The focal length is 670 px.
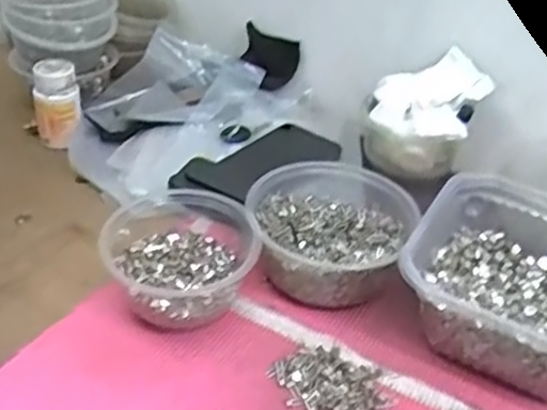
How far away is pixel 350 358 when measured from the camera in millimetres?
481

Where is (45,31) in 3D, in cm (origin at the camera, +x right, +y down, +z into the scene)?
(-23.4, -17.8, 68.4)

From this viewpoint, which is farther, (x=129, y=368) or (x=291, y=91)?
(x=291, y=91)

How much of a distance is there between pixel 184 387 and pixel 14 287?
0.572ft

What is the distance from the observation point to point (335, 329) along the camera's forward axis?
20.42 inches

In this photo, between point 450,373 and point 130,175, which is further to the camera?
point 130,175

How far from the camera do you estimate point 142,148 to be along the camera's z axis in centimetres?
68.4

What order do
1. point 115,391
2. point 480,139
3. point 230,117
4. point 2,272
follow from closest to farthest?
point 115,391 → point 2,272 → point 480,139 → point 230,117

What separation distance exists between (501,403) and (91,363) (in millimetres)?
287

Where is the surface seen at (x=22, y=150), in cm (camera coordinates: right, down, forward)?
(-26.7, -5.9, 71.0)

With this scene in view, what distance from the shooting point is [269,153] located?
2.292 ft

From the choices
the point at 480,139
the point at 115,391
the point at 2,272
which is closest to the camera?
the point at 115,391

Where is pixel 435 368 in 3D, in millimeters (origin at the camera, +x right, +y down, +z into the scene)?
(119, 121, 488)

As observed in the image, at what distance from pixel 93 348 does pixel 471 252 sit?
1.005 ft

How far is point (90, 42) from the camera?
69.2cm

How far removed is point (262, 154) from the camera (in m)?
0.696

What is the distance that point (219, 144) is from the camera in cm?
70.8

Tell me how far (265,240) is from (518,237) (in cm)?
22.4

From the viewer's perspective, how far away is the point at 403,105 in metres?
0.668

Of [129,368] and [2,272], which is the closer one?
[129,368]

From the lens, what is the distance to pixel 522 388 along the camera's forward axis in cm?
46.5

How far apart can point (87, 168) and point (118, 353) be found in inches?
9.96

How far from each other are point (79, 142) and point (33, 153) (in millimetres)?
53
